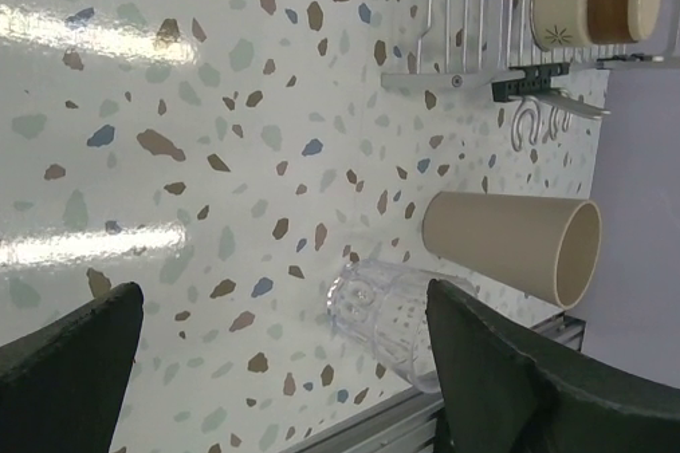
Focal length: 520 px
Question: With respect to the picture, does the beige cup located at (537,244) head down or up to reach the dish rack located at (474,43)?
Answer: Up

Question: Is the beige cup less broad than 3.9 inches? Yes or no?
Answer: Yes

